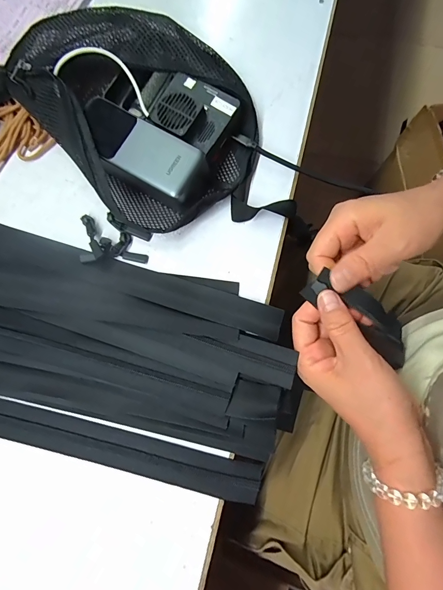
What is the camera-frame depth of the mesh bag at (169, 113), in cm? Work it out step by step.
Edges: (57, 14), (219, 201)
Physical span parallel to the image plane ≈ 25.9 cm
Span in pixels = √((219 - 57)² + (201 - 14)²) = 247 px
Focal length ≈ 320 px
Depth = focal length · physical span / span in pixels = 320 · 25.9 / 247 = 33.6 cm
